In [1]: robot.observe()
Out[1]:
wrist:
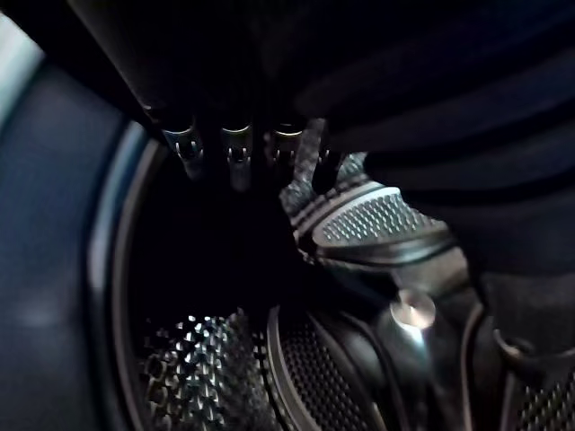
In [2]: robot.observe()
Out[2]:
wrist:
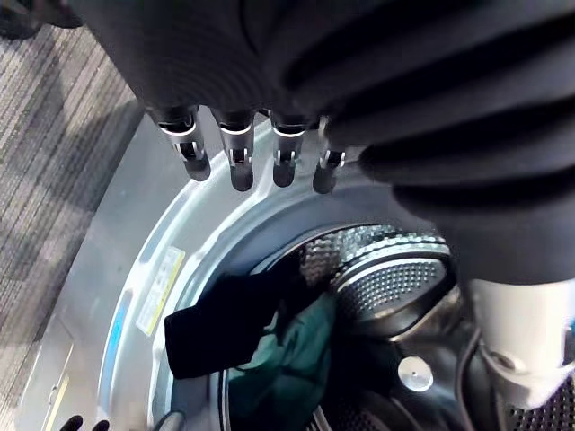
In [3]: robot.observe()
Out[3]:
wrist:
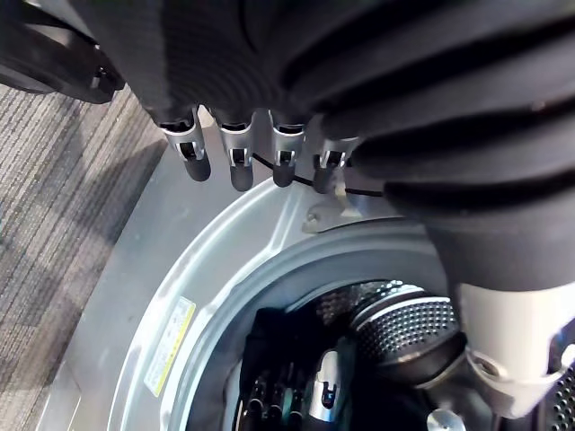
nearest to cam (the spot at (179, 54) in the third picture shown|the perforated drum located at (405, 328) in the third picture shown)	the spot at (179, 54) in the third picture shown
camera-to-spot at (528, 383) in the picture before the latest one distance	10.6 cm
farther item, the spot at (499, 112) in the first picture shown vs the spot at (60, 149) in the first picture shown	the spot at (60, 149) in the first picture shown
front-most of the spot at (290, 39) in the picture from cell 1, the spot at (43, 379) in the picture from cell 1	the spot at (290, 39) in the picture from cell 1
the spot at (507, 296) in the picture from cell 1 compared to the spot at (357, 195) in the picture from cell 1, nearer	the spot at (507, 296) in the picture from cell 1
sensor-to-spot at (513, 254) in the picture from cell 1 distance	7.9 cm
